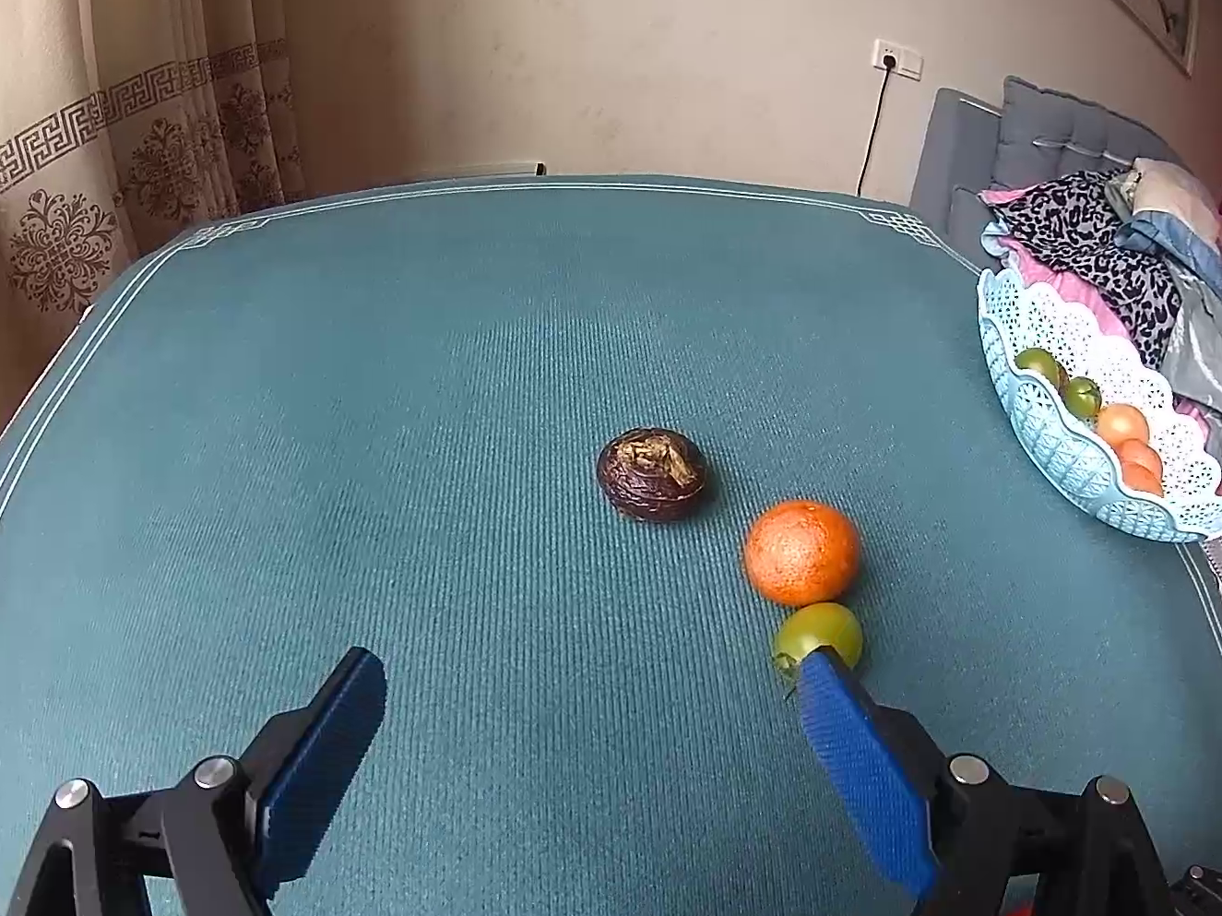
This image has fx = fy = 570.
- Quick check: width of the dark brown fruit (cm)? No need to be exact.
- approximately 4 cm
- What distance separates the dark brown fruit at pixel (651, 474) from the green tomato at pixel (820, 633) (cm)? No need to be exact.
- approximately 8 cm
